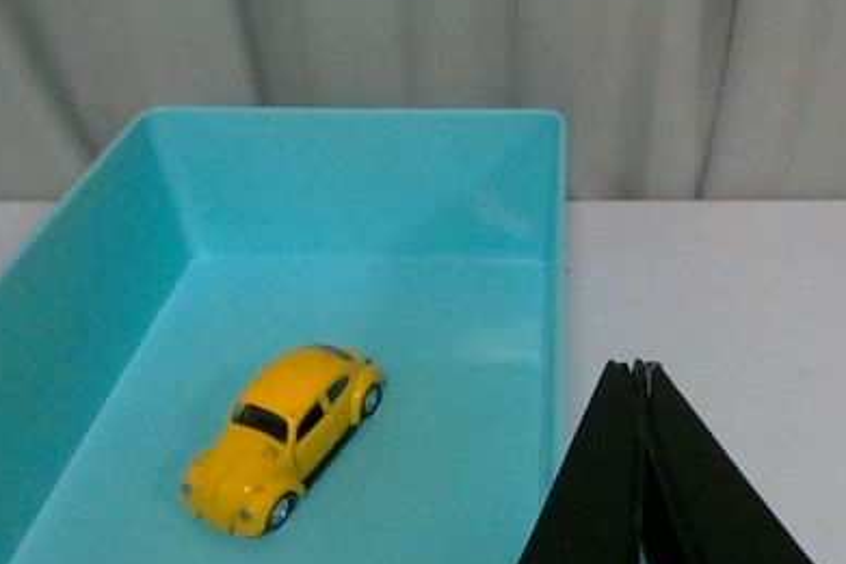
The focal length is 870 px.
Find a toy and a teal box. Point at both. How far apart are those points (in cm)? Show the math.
Toy: at (319, 390), depth ~ 38.8 cm
Teal box: at (27, 549), depth ~ 36.2 cm
Difference in the image plane ~ 13.4 cm
Depth difference = 38.8 - 36.2 = 2.6 cm
Straight-line distance = sqrt(difference in the image plane**2 + depth difference**2) = sqrt(13.4**2 + 2.6**2) = 13.6 cm
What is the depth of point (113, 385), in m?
0.440
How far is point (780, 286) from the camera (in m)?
0.524
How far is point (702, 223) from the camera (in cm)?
58.1
